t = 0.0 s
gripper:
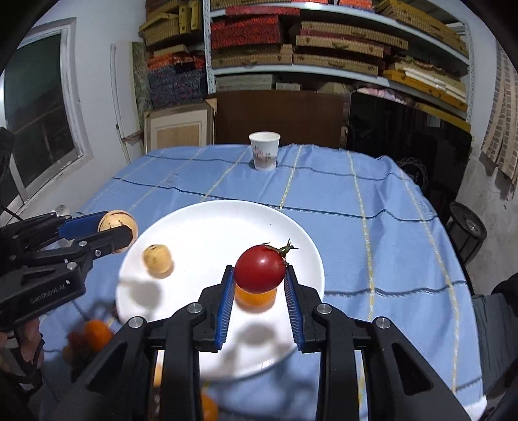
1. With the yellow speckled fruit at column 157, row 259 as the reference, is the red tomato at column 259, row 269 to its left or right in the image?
right
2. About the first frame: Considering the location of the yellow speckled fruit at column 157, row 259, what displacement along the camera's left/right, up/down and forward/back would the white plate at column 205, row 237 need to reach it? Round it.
0.05 m left / 0.02 m down / 0.07 m back
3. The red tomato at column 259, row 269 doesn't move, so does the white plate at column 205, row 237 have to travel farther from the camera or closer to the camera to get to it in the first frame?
closer
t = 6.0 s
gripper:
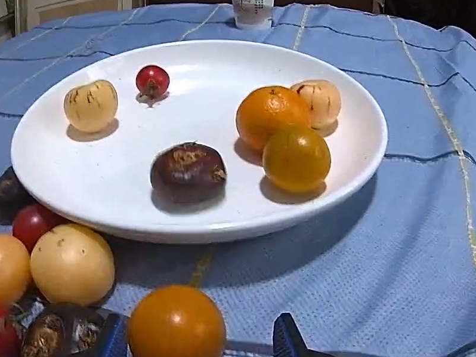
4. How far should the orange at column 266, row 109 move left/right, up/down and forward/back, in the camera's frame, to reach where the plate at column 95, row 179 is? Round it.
0.11 m left / 0.04 m down / 0.02 m forward
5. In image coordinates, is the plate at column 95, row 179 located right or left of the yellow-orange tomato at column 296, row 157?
left
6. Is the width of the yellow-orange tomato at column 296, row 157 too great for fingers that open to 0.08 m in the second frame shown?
no
